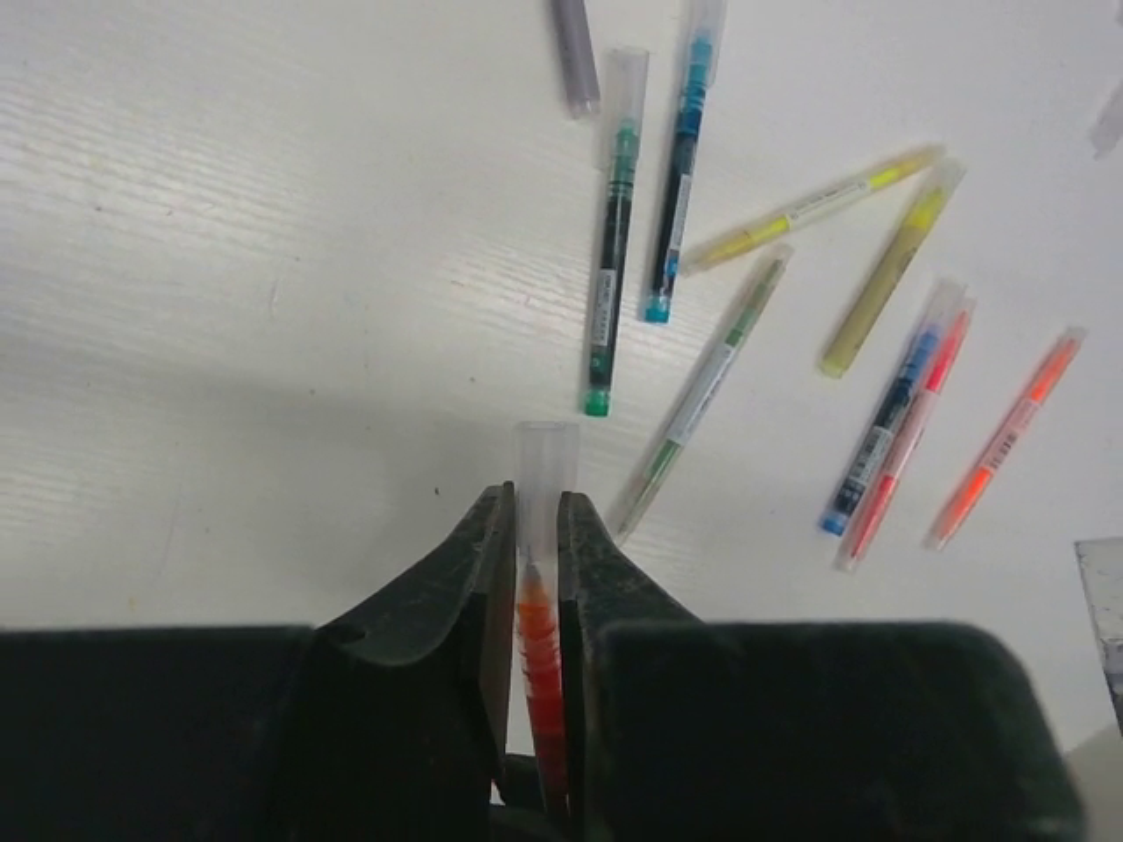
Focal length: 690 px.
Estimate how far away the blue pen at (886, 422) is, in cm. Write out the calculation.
Real size: about 14.1 cm
Edges: (832, 533), (954, 285)
Size in pixels = sqrt((954 - 832)^2 + (533 - 285)^2) = 276 px
Distance = focal length * real size / size in pixels = 690 * 14.1 / 276 = 35.2 cm
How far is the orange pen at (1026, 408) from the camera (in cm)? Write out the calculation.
Real size: about 15.3 cm
Edges: (933, 546), (1081, 328)
Size in pixels = sqrt((1081 - 933)^2 + (546 - 328)^2) = 263 px
Distance = focal length * real size / size in pixels = 690 * 15.3 / 263 = 40.1 cm
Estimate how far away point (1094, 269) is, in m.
0.383
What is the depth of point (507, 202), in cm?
25.5
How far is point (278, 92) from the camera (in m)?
0.221
